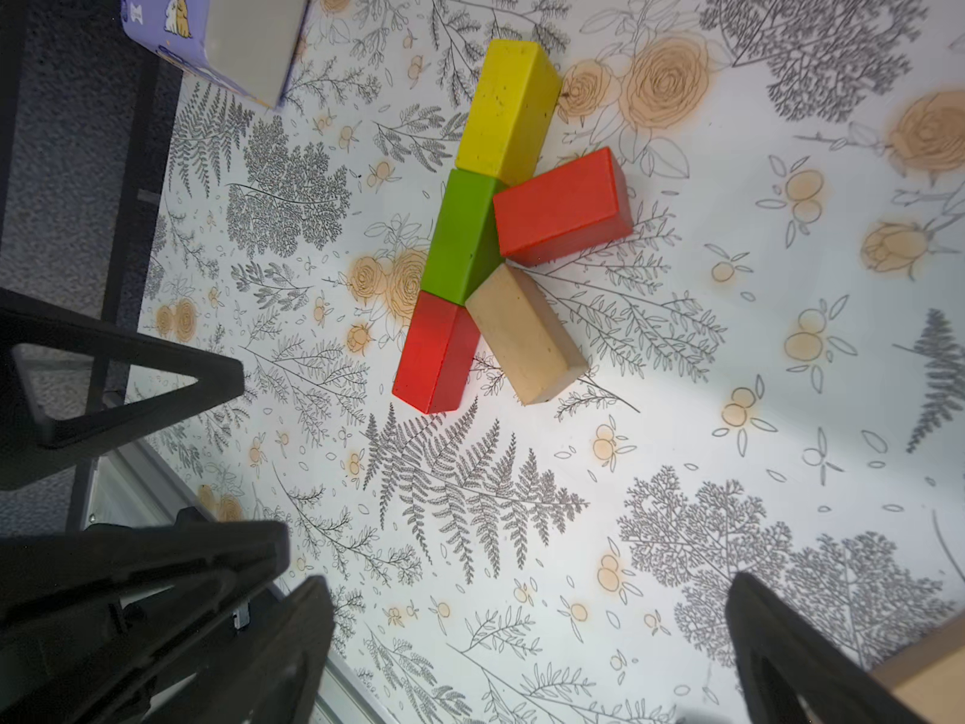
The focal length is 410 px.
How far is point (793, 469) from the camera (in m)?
0.167
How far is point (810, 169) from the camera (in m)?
0.166
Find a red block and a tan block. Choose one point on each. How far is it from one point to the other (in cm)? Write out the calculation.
Red block: pixel (443, 335), depth ≈ 21.5 cm
Tan block: pixel (540, 358), depth ≈ 18.9 cm
Gap in the image plane ≈ 5.1 cm
Depth gap = 21.5 − 18.9 = 2.6 cm
Straight-line distance = √(gap in the image plane² + depth gap²) = √(5.1² + 2.6²) = 5.7 cm
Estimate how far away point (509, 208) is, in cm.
19.6
